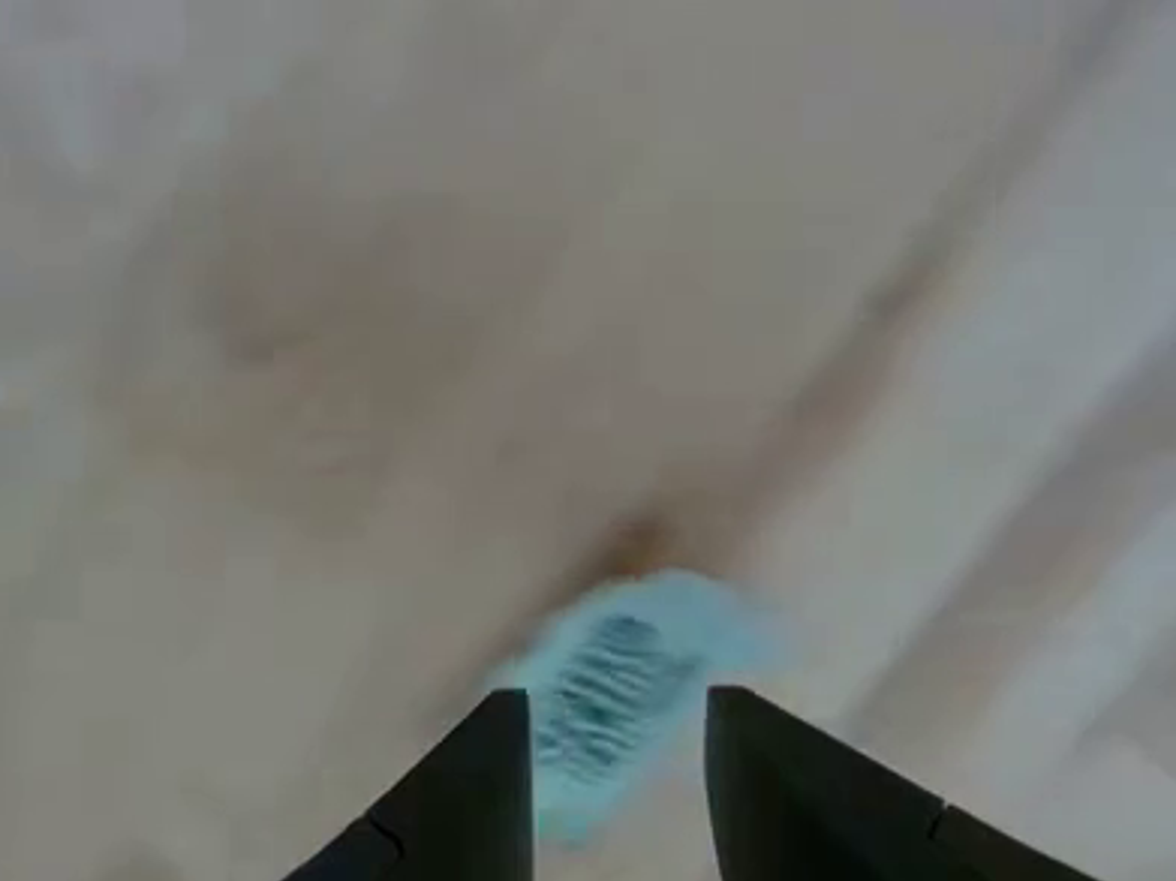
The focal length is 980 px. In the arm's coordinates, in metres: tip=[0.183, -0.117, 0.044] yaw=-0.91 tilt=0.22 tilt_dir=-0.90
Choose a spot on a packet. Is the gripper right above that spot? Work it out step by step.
Packet: pixel (612, 687)
Where the gripper would land: (520, 568)
Offset right in the picture: about 0.014 m
Offset up in the picture: about -0.021 m
Picture right, in the arm's axes = (cos(yaw), sin(yaw)) = (cos(-0.91), sin(-0.91)) = (0.614, -0.790)
Picture up, in the arm's axes = (-sin(yaw), cos(yaw)) = (0.790, 0.614)
Move = offset right * picture right + offset up * picture up = 0.014 * (0.614, -0.790) + (-0.021) * (0.790, 0.614) = (-0.008, -0.024) m
Target = tip + move = (0.183, -0.117) + (-0.008, -0.024) = (0.175, -0.141) m
Length of the move = sqrt((-0.008)^2 + (-0.024)^2) = 0.025 m
Lined up (within 0.02 m)? 0.025 >= 0.02, so no
